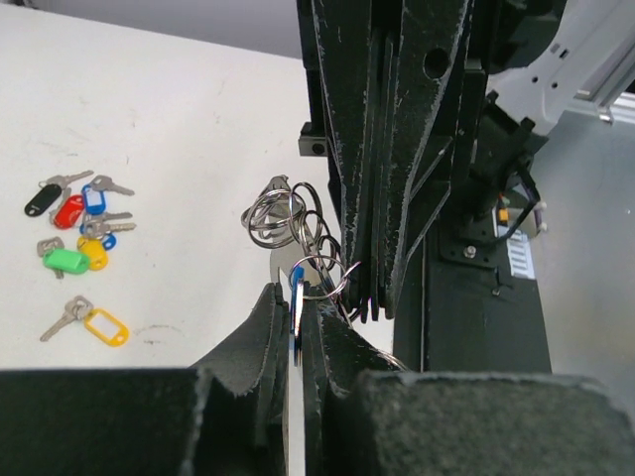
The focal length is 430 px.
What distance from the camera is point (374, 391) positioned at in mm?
32

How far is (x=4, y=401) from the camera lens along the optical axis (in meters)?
0.030

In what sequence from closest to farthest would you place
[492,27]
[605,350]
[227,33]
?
1. [492,27]
2. [605,350]
3. [227,33]

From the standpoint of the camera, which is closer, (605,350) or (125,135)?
(605,350)

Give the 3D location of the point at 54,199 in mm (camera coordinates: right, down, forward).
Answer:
(-298, -43, 475)

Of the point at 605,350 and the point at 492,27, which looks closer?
the point at 492,27

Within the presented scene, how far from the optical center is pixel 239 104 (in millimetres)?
613

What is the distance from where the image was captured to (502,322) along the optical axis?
0.468 m

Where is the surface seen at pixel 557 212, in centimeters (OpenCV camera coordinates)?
(31.8, -3.3, 57.7)

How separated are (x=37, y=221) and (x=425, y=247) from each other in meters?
0.441

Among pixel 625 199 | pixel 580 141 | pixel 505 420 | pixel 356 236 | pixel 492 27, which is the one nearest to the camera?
pixel 505 420

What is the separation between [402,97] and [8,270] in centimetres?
45.1

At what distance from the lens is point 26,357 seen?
0.379 m

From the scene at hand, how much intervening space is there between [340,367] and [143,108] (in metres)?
0.594

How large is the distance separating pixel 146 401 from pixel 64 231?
0.500 m

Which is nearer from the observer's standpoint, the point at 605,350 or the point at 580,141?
the point at 605,350

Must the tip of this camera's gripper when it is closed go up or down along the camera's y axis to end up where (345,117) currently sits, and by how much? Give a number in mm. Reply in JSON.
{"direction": "up", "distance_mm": 60}

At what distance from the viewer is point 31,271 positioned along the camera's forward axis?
0.426m

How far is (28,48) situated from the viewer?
622 millimetres

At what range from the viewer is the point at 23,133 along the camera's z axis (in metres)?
0.527

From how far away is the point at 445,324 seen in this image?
0.458 m

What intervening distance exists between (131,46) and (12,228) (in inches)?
14.05

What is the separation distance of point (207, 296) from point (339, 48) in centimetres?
34.1

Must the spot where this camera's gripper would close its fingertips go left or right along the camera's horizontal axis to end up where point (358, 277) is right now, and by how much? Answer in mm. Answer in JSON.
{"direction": "right", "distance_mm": 19}

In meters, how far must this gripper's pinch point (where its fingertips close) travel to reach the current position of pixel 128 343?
0.314

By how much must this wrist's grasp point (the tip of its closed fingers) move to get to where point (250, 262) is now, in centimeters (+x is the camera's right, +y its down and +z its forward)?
(-6.8, 0.7, 31.9)

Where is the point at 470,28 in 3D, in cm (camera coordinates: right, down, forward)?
(5.4, -7.5, 15.4)
